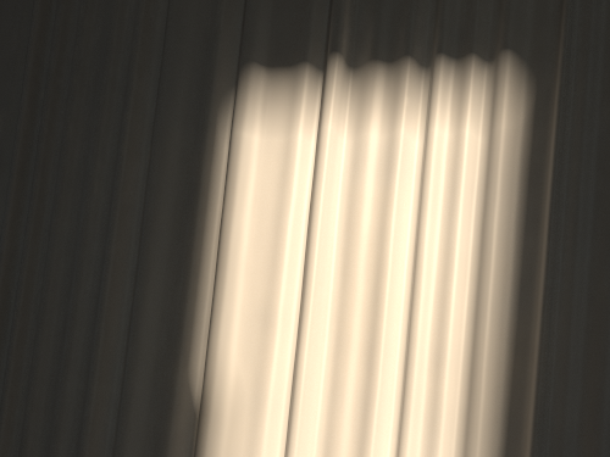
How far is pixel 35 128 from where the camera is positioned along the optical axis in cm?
747

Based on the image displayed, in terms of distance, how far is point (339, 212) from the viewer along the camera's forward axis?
6.56 m

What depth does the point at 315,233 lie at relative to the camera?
6441 millimetres

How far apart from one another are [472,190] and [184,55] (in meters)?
2.12

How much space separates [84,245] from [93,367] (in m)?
0.81

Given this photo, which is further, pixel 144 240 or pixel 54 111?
pixel 54 111

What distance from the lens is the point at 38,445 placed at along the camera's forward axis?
6.69m

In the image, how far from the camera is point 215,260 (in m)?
6.76

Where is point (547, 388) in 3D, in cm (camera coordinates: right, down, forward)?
(132, 86, 578)

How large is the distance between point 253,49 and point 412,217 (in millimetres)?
1517

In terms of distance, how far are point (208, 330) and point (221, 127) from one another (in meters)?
1.30

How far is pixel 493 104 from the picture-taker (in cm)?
643

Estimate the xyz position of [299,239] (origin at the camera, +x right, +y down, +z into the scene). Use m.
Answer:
(-0.03, 0.07, 6.58)

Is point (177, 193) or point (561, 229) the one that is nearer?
point (561, 229)

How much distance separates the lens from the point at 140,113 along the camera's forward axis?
7216 millimetres

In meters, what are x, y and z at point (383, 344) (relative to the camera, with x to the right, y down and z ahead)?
(0.45, 0.65, 6.14)

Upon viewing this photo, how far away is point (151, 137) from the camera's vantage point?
7.19 meters

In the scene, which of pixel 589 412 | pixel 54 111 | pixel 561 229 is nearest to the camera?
pixel 589 412

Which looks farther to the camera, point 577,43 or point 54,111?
point 54,111

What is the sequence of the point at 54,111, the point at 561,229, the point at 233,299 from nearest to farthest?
the point at 561,229, the point at 233,299, the point at 54,111

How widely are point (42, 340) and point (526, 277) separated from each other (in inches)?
121

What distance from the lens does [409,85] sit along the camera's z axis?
6.62 m

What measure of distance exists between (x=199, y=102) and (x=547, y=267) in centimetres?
249
